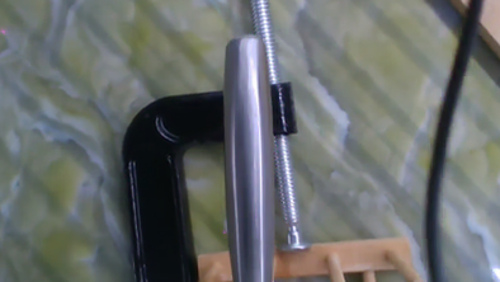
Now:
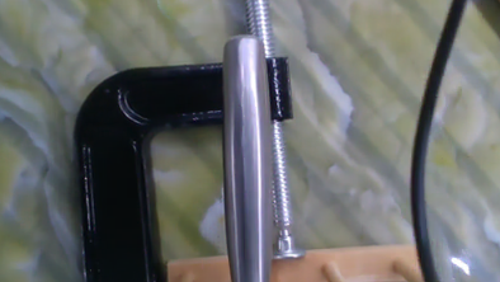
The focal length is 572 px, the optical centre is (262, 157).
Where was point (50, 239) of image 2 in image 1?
[105, 236]
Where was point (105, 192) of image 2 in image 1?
[147, 197]
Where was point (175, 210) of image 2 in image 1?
[204, 211]
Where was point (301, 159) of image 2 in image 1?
[307, 166]
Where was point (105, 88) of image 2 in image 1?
[146, 113]
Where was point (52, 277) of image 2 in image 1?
[107, 267]
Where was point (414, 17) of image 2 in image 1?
[399, 43]
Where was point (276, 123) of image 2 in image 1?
[282, 137]
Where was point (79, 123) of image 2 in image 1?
[126, 142]
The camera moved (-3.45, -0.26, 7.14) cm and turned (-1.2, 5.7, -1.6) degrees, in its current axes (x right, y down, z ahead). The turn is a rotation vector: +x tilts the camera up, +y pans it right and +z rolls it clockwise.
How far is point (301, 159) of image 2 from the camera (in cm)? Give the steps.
Match in image 1: (307, 166)
Lens distortion: small
Without the rotation = (307, 166) rotated by (1.2, -5.7, 1.6) degrees = (250, 154)
Disparity in x = 250 - 301 = -51 px
Pixels from centre = 250 - 262 = -12 px
Depth = (focal length * move right - pixels from centre * move ahead) / disparity = (572 * (-3.45) - (-12) * 7.14) / (-51) = (-1973.4 - (-85.68)) / (-51) = -1887.72 / (-51) = 37.0 cm
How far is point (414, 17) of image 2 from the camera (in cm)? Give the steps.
Match in image 1: (399, 43)
Lens distortion: small
Without the rotation = (399, 43) rotated by (1.2, -5.7, 1.6) degrees = (344, 36)
Disparity in x = 344 - 414 = -70 px
Pixels from centre = 344 - 262 = 82 px
Depth = (focal length * move right - pixels from centre * move ahead) / disparity = (572 * (-3.45) - 82 * 7.14) / (-70) = (-1973.4 - 585.48) / (-70) = -2558.88 / (-70) = 36.6 cm
